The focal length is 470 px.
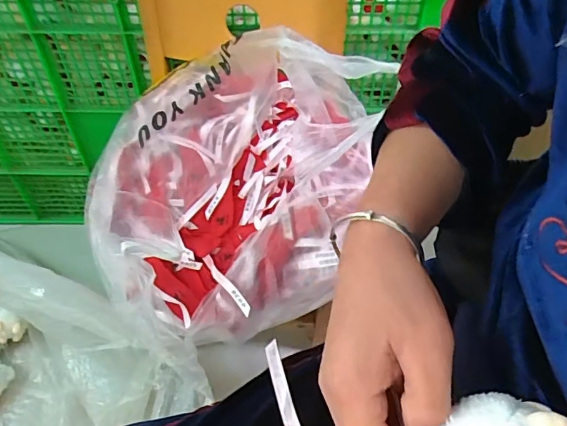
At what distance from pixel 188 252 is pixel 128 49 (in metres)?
0.344

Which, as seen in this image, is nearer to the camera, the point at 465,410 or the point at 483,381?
the point at 465,410

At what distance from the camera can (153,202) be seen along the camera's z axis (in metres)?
0.630

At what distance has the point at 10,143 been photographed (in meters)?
0.867

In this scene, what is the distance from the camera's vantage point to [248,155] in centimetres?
61.9

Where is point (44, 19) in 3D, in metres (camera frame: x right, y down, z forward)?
(-0.355, -0.286, 0.700)

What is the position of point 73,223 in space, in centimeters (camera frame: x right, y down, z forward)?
(-45.2, 2.2, 101.5)

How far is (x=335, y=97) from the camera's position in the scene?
0.594 m

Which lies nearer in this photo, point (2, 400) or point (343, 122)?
point (343, 122)

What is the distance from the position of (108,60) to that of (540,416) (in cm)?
74.4

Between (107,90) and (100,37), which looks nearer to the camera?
(100,37)

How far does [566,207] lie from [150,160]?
53.3 cm

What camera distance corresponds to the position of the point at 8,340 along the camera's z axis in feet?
2.640

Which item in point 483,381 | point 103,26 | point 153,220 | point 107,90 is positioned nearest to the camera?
point 483,381

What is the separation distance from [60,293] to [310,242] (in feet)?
1.049

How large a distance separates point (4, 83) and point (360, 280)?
0.766 meters

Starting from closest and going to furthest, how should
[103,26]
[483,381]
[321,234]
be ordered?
[483,381], [321,234], [103,26]

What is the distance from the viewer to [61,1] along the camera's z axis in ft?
2.214

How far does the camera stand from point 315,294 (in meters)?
0.557

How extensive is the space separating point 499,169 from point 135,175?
46.1 cm

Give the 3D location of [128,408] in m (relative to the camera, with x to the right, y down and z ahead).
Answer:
(-0.200, 0.253, 0.603)

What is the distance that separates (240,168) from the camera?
62.9cm

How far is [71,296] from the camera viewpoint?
0.591 metres
